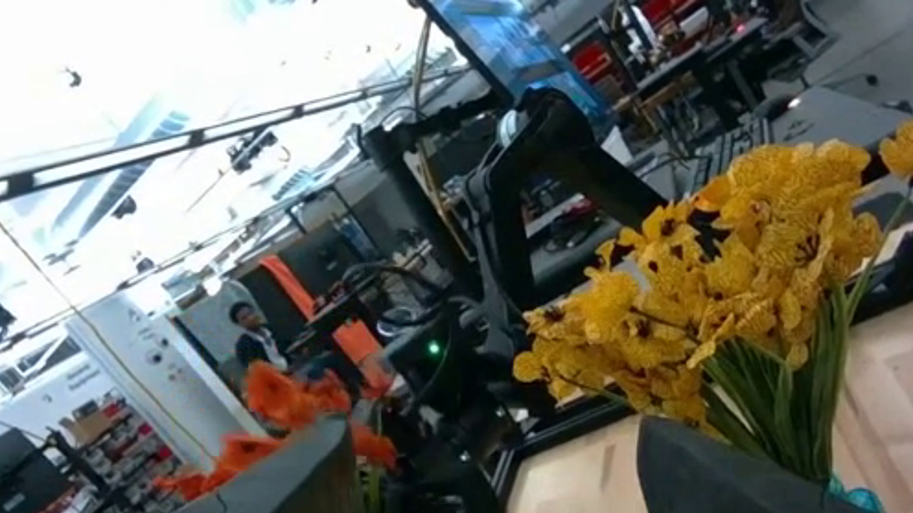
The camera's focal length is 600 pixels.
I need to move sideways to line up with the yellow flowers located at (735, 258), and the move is 10.7 centimeters to the right.
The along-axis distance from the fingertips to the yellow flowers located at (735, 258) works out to 14.1 centimeters.
